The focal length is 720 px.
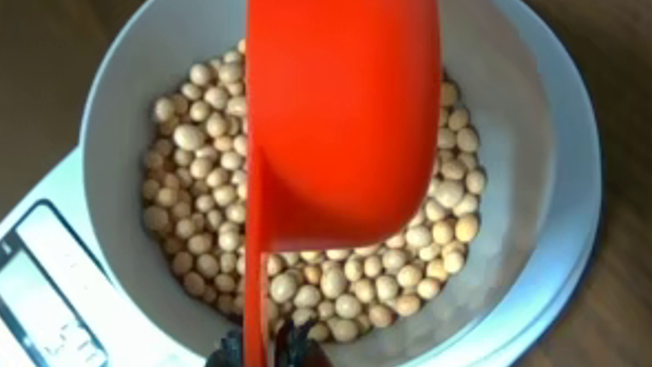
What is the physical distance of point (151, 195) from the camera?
204mm

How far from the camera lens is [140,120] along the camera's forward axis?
205mm

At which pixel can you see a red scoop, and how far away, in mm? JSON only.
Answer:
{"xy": [345, 65], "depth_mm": 102}

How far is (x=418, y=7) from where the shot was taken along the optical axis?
10.8 centimetres

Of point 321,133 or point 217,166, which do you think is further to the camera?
point 217,166

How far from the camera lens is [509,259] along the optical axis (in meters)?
0.18

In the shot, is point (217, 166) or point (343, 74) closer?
point (343, 74)

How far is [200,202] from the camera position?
212mm

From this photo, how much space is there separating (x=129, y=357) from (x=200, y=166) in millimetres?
73

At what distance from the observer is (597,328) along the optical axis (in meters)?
0.25

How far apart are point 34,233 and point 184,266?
0.08 m

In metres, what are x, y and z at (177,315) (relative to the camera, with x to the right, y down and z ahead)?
(-0.039, 0.034, 0.185)

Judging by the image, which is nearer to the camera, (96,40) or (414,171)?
(414,171)

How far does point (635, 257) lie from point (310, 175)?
180mm

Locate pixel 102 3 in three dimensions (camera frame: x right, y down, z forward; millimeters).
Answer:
(-95, -76, 292)

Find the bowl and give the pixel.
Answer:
(547, 87)

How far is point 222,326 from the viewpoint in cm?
19.5

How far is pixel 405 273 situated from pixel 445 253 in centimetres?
1.3

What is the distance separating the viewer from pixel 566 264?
0.21 m
